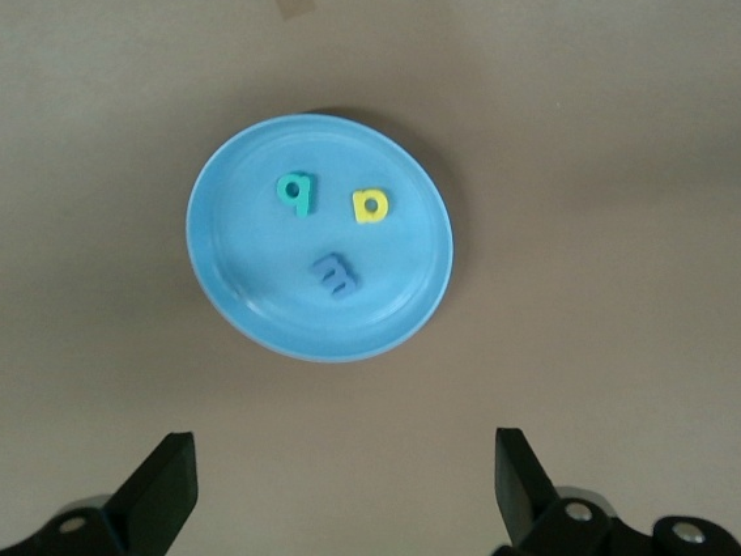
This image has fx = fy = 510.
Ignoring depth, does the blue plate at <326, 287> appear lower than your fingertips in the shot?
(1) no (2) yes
1
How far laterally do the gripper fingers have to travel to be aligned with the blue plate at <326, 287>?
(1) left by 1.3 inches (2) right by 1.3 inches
1
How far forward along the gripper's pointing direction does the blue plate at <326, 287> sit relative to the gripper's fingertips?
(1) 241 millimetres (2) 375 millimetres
1
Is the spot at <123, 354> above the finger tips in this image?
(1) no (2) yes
2
